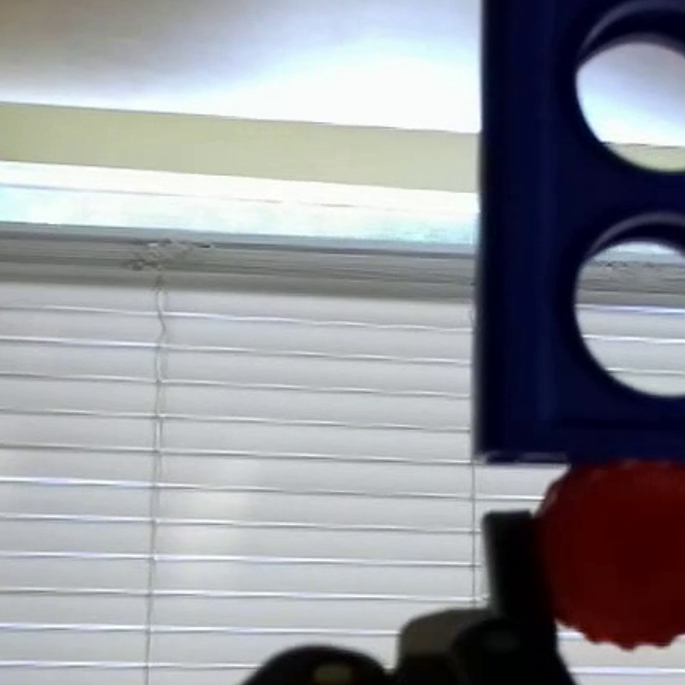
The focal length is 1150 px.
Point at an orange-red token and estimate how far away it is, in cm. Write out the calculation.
Location: (638, 516)
Edges: (640, 461), (640, 645)
Span in pixels = 645 - 461 = 184 px
True span ≈ 2.6 cm
Distance from the camera = focal length * true span / span in pixels = 1150 * 2.6 / 184 = 16.2 cm
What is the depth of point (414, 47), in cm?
59.6
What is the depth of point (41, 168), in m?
0.727
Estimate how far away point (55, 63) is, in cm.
62.1
